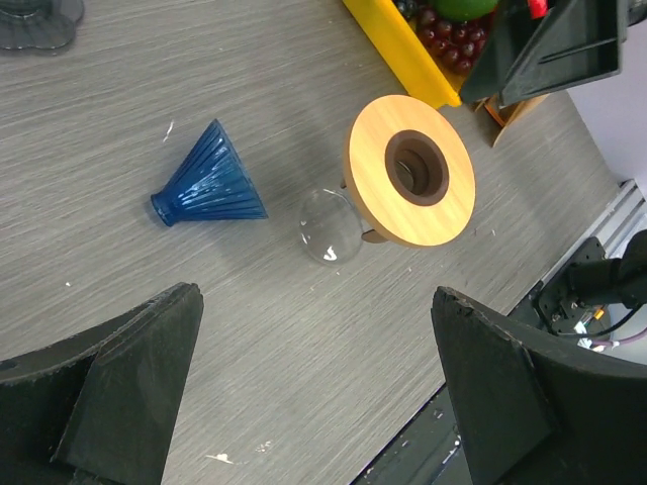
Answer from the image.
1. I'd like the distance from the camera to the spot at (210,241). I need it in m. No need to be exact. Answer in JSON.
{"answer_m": 0.36}
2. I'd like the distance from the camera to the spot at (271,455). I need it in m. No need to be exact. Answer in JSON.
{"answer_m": 0.35}
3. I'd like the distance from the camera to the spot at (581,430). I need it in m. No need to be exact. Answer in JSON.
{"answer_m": 0.07}
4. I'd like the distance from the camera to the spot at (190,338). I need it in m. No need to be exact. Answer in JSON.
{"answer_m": 0.14}
